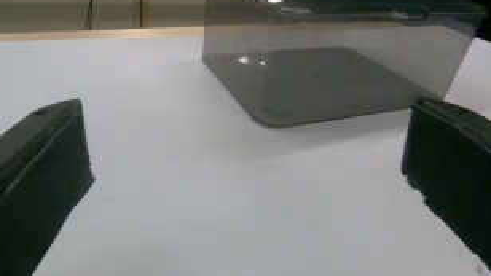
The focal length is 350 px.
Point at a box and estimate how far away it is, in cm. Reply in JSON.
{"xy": [341, 35], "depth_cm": 26.3}
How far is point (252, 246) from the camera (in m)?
0.19
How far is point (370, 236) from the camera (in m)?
0.20
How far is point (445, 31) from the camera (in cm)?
30.1
